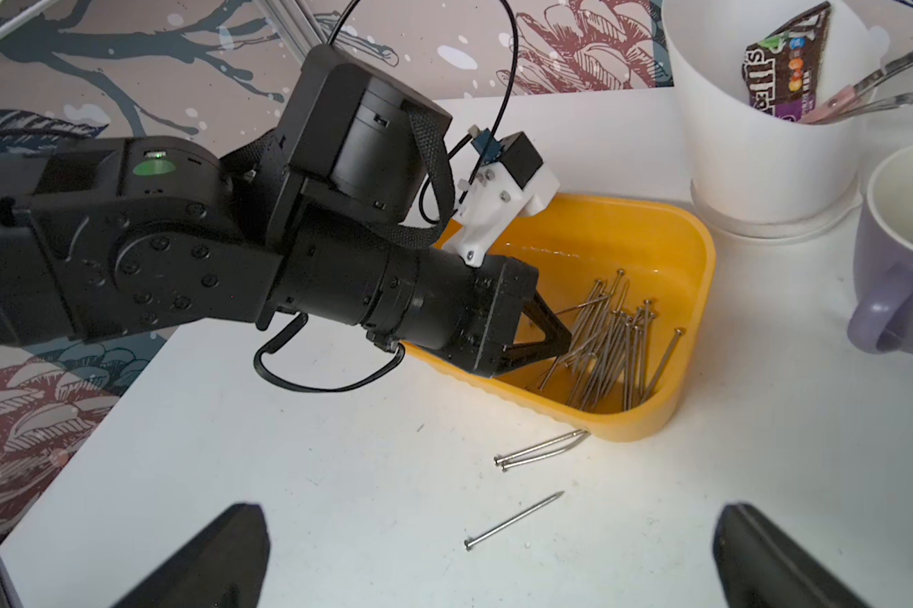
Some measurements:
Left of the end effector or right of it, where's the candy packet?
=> Right
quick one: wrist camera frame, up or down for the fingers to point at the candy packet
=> Up
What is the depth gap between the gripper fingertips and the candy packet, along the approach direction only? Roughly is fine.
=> Roughly 30 centimetres
